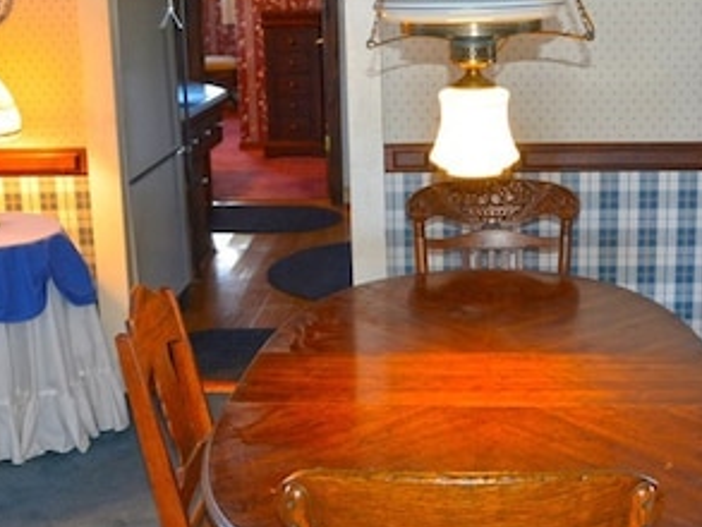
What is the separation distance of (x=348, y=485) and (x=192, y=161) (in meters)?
4.27

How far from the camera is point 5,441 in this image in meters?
3.90

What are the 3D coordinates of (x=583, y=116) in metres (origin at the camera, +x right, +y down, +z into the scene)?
(0.79, -0.50, 4.12)

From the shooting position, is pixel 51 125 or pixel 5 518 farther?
pixel 51 125

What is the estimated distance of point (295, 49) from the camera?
8664mm

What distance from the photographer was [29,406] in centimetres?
392

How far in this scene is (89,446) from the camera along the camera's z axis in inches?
159

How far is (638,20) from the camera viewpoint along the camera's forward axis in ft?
13.2

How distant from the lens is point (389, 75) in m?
4.12

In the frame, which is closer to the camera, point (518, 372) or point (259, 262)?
point (518, 372)

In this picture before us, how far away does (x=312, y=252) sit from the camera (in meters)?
6.32

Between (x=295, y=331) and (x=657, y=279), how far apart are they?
5.94 feet

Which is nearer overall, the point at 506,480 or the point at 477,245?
the point at 506,480

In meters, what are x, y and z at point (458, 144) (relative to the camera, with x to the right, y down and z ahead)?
(0.18, -0.20, 2.03)

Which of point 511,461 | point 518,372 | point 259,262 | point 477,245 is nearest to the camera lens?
point 511,461

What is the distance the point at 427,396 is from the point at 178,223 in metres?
3.16

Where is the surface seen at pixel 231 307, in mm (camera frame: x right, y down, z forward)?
(-533, 196, 5455)

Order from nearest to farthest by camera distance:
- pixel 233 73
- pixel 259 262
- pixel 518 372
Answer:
pixel 518 372
pixel 259 262
pixel 233 73

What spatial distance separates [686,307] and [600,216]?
46 cm

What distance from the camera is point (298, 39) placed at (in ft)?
28.4

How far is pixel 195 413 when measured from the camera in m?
2.70

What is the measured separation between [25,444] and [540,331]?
188cm

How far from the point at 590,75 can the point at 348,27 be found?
83 cm
